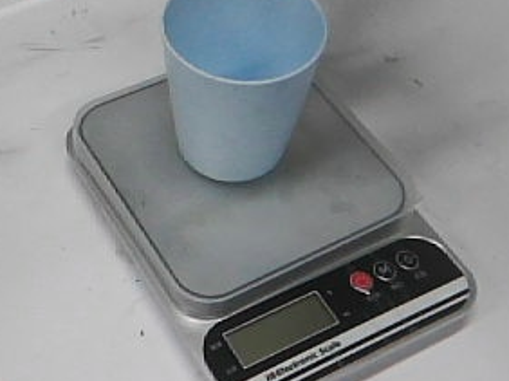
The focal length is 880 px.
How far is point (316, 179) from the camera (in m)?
0.457
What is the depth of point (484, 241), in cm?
48.3
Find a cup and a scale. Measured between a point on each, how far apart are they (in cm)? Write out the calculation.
Cup: at (244, 27), depth ≈ 43.4 cm
Scale: at (304, 277), depth ≈ 43.8 cm
Offset in the image plane ≈ 12.6 cm
Depth offset = 43.8 - 43.4 = 0.4 cm
Straight-line distance = √(offset in the image plane² + depth offset²) = √(12.6² + 0.4²) = 12.6 cm
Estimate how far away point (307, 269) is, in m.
0.437
